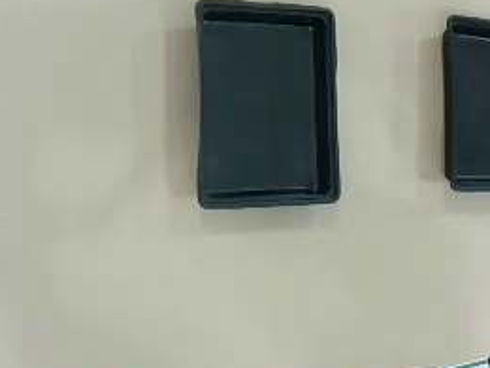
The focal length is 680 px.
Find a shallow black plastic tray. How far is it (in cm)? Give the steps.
Location: (268, 55)
Edges: (201, 104), (335, 103)
Span in pixels = √((335 − 201)² + (104 − 103)²) = 134 px
Actual span ≈ 12.9 cm
Distance = focal length × actual span / span in pixels = 680 × 12.9 / 134 = 65.5 cm
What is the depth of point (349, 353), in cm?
69.5
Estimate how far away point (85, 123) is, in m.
0.585
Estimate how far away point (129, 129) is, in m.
0.601
